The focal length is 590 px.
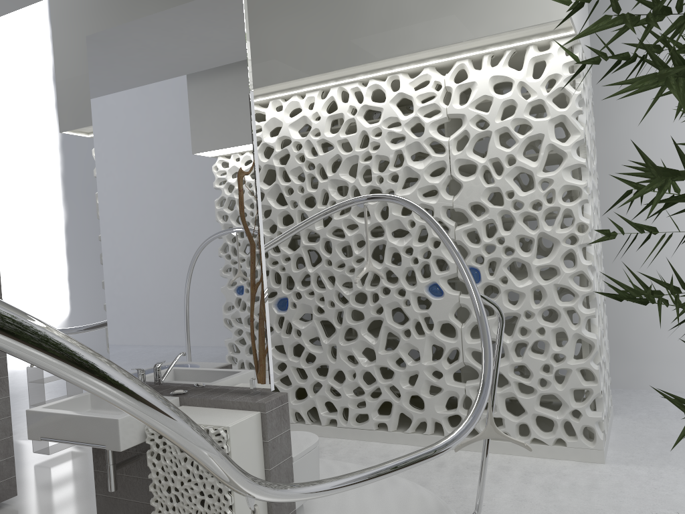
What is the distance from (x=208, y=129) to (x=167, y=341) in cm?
115

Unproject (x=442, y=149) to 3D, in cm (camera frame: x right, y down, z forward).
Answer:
(100, -107, 593)

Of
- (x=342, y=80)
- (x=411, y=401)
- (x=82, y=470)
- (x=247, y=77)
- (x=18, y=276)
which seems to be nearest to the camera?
(x=247, y=77)

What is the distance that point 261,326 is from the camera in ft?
9.54

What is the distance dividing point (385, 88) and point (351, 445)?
3043 millimetres

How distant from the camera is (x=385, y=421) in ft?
16.7

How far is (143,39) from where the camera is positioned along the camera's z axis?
3178mm

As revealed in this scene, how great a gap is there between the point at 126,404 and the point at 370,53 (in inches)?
159

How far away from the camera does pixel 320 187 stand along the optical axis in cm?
528

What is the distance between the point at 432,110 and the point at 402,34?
68cm

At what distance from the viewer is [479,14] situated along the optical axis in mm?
4186

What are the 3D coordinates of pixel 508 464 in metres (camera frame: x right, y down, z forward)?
(1.24, 1.55, 4.44)

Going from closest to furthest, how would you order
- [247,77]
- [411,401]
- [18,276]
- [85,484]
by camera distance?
1. [247,77]
2. [85,484]
3. [411,401]
4. [18,276]

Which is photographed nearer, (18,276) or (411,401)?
(411,401)

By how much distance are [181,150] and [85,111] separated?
3562 mm

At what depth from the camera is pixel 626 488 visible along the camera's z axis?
3.87 m

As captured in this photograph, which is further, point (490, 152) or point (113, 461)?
point (490, 152)

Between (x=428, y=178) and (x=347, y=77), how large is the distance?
3.71ft

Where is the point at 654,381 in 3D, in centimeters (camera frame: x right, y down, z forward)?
(325, 130, 617)

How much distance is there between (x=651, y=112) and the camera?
6.07 m

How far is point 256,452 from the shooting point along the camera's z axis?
2731mm

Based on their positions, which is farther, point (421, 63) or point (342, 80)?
point (342, 80)

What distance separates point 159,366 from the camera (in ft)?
10.6
